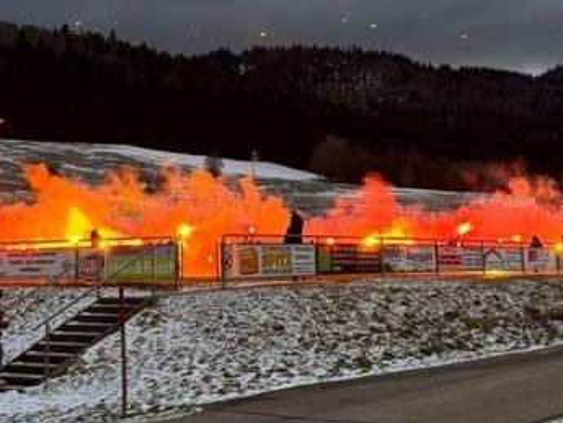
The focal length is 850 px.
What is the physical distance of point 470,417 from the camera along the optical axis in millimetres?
12079

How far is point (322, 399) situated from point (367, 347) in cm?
439

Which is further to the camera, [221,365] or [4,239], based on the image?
[4,239]

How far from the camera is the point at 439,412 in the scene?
1260 cm

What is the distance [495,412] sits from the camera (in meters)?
12.3

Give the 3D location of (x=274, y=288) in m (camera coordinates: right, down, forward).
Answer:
(-0.17, 1.92, 21.36)

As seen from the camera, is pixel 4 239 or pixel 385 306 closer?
pixel 385 306

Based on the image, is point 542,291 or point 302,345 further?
point 542,291

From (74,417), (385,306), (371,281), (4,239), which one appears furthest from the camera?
(4,239)

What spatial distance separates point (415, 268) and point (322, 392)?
50.1 ft

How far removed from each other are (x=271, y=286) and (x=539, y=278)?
33.4 feet

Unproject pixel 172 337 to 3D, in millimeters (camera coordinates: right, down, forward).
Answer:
(-2294, 2631, 17838)

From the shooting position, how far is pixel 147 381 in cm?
1598

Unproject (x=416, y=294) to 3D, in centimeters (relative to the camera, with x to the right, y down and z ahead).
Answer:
(347, 214, 2214)

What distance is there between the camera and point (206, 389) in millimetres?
15512

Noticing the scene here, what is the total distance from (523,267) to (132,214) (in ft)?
123

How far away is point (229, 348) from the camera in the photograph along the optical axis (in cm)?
1739

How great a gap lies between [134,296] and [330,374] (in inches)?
240

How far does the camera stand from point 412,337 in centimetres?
1955

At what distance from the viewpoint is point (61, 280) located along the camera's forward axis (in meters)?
24.6

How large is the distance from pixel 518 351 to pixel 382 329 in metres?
3.22

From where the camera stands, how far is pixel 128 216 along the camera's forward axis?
6269 cm

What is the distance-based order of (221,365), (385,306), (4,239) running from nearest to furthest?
(221,365) → (385,306) → (4,239)
